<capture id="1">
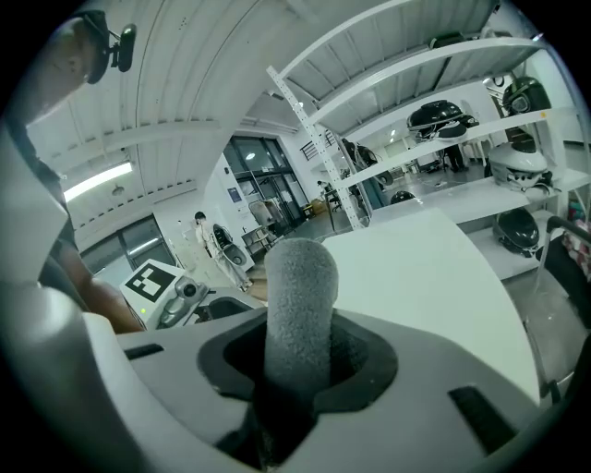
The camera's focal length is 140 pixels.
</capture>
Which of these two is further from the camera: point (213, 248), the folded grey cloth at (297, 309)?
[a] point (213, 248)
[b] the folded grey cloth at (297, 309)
a
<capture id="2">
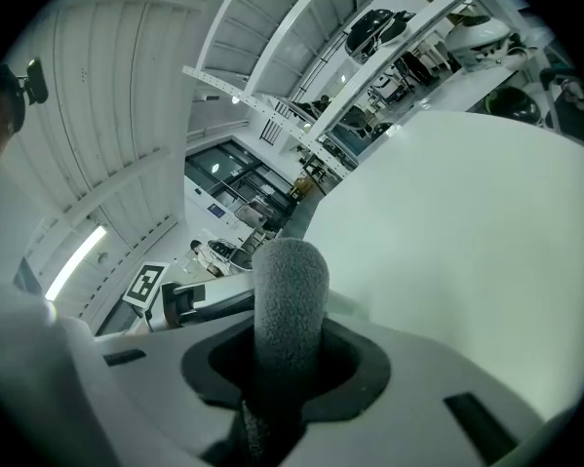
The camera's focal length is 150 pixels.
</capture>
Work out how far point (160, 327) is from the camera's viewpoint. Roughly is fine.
0.1 m.
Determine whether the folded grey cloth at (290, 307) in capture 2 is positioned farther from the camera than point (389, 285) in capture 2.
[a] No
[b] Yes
a
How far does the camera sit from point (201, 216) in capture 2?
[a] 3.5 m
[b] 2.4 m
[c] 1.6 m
a
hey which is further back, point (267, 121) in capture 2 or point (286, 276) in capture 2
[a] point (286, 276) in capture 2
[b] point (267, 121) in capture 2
b
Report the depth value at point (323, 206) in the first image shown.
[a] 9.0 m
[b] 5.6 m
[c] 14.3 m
b
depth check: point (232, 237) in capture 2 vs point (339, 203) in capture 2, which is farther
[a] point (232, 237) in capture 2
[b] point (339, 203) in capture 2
a
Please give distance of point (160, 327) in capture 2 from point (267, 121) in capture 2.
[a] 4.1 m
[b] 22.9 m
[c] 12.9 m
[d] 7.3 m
d
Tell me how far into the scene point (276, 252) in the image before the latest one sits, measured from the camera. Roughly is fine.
0.1 m.
